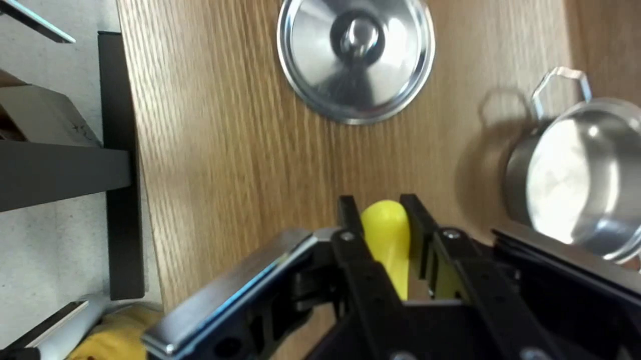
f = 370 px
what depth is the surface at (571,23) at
25.3 centimetres
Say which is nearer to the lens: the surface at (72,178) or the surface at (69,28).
the surface at (72,178)
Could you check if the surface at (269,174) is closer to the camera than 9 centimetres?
no
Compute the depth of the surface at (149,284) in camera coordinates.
93.0 centimetres
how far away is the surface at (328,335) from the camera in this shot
8.7 centimetres
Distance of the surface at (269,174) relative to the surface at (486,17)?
17.6 centimetres
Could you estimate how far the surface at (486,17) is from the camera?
24.2 centimetres
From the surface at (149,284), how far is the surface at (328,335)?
97.6 centimetres
